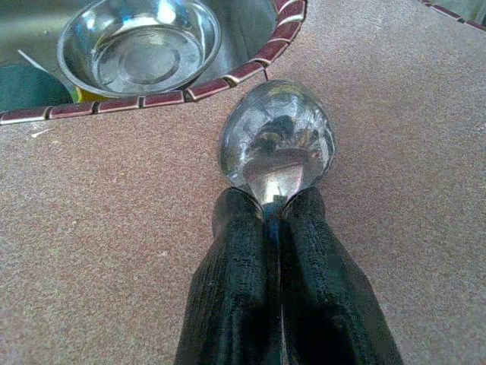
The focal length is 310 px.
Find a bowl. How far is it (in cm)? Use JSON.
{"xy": [122, 47], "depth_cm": 29.0}
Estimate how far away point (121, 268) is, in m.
0.097
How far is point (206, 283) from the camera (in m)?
0.064
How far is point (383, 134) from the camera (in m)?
0.125
